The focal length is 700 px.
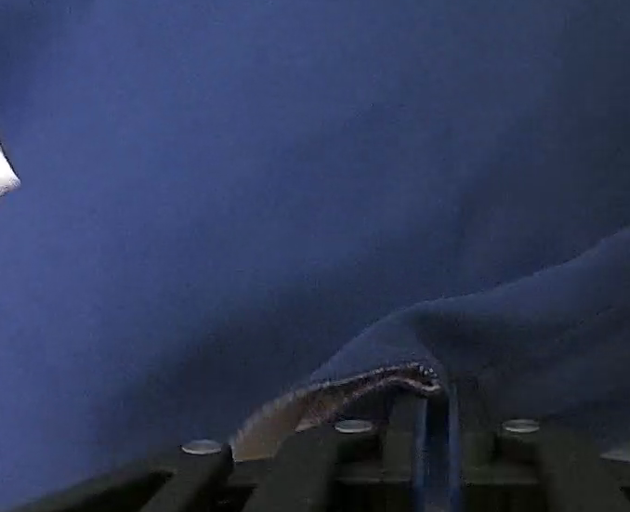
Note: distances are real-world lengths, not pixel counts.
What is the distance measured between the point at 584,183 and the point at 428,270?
75 mm

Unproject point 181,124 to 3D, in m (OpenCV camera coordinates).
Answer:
(-0.057, -0.054, 0.284)

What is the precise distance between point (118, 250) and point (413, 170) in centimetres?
11.7

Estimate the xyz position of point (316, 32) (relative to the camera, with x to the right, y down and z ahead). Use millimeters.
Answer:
(-2, -103, 309)

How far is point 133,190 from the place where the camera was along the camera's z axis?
10.54 inches

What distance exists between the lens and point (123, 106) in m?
0.291

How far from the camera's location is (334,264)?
244 millimetres

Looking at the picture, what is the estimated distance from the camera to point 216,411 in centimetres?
21.6

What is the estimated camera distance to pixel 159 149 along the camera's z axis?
10.92 inches

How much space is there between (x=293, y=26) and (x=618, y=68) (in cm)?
15.2

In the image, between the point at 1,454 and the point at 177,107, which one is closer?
the point at 1,454

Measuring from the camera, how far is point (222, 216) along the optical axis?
259 mm

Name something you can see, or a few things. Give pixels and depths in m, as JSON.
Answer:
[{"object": "navy garment", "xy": [407, 111], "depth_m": 0.282}]

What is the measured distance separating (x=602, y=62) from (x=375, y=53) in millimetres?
104

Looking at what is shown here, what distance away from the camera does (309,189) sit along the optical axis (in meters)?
0.263

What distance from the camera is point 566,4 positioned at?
1.008 feet

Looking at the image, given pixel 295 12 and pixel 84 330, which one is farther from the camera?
pixel 295 12
